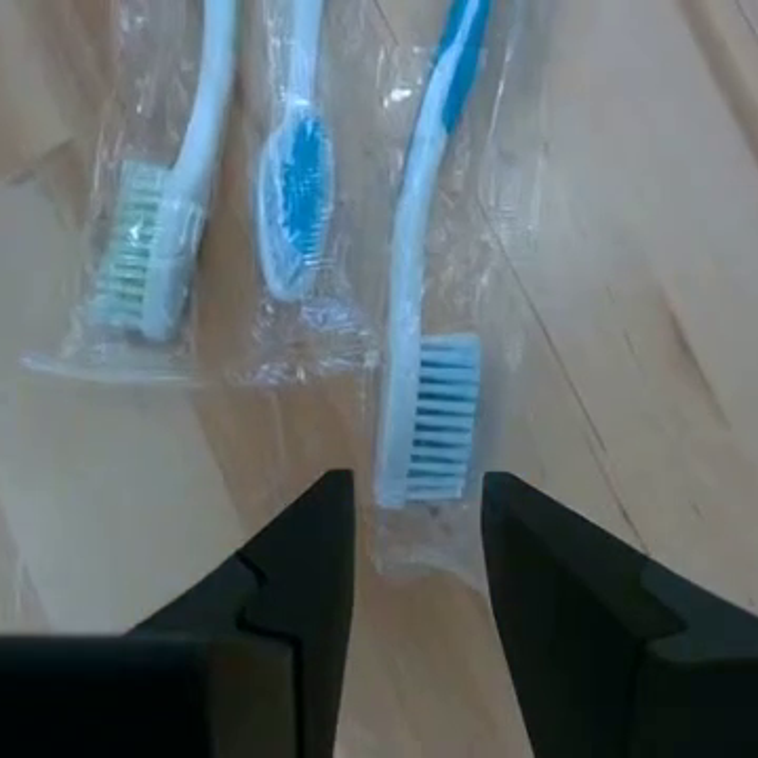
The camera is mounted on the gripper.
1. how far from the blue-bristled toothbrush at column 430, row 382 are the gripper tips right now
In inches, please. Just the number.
0.8
